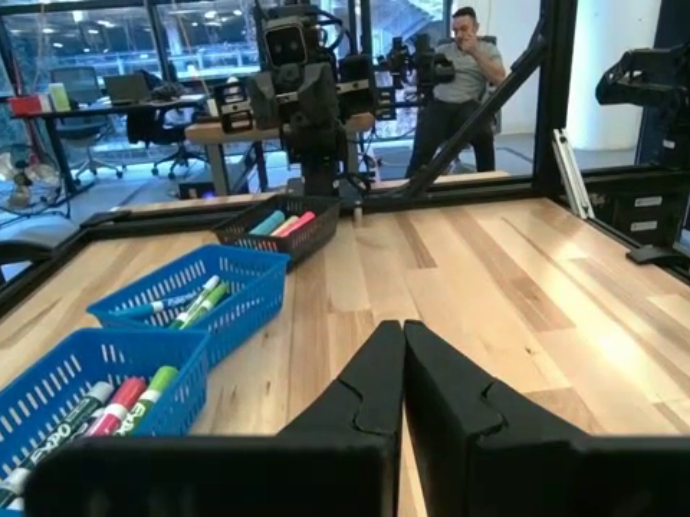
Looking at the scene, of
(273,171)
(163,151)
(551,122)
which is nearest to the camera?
(551,122)

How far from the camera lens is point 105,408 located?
323 mm

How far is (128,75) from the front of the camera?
12.501ft

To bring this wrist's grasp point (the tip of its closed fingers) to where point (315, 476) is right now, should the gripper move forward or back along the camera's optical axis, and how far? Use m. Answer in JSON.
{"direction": "back", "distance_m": 0.073}

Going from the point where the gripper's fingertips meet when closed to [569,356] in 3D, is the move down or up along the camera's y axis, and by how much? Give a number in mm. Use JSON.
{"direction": "down", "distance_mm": 59}

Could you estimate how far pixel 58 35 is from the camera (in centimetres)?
403.0

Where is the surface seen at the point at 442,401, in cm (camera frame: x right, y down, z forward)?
(1.5, 2.2, 7.1)

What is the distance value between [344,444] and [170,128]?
14.943ft

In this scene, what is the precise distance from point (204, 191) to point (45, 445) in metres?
2.384

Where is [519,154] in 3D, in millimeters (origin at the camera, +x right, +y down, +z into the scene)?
(1300, -774, 3414)

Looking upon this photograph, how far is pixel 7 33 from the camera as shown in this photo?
13.207 feet

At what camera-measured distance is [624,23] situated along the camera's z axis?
3229 millimetres

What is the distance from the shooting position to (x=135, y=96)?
385.5 cm

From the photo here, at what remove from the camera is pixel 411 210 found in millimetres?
739

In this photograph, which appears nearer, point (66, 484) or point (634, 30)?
point (66, 484)

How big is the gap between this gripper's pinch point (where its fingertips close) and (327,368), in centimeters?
28.6

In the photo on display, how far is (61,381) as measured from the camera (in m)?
0.338

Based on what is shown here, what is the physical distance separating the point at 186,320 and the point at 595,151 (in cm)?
388.1

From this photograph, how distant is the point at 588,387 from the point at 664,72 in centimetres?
67.8

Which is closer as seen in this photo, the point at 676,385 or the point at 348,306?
the point at 676,385

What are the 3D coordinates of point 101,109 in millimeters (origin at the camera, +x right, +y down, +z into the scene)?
(-1965, -1203, 3819)

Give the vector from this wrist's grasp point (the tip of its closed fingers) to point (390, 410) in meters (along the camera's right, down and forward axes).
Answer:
(-0.008, 0.001, -0.044)

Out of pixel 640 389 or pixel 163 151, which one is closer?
pixel 640 389

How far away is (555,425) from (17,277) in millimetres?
678

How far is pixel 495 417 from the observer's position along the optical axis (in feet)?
0.204

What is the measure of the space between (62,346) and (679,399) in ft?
1.452

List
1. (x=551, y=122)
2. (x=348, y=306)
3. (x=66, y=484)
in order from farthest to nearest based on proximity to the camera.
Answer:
1. (x=551, y=122)
2. (x=348, y=306)
3. (x=66, y=484)
